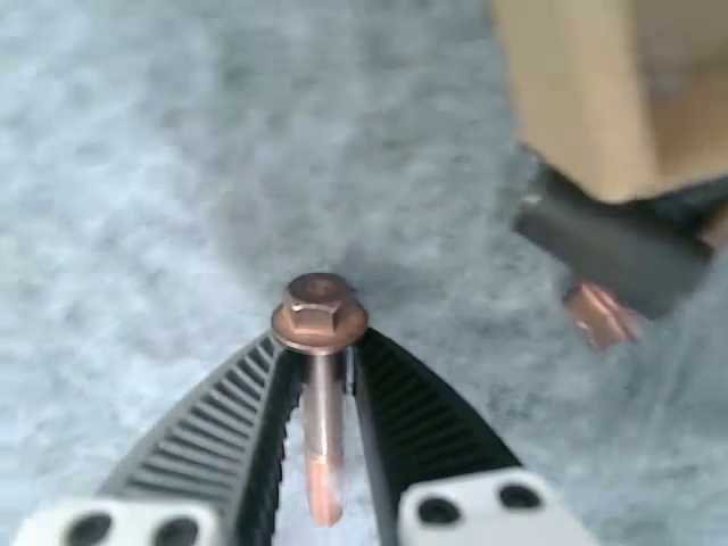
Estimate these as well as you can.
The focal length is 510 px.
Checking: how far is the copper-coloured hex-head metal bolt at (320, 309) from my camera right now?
approximately 4in

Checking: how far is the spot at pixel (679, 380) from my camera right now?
approximately 5in

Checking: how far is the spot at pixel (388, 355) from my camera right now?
approximately 4in

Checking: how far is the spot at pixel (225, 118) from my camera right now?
approximately 4in

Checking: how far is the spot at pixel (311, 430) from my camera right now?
approximately 5in

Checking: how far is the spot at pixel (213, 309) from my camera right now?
approximately 5in

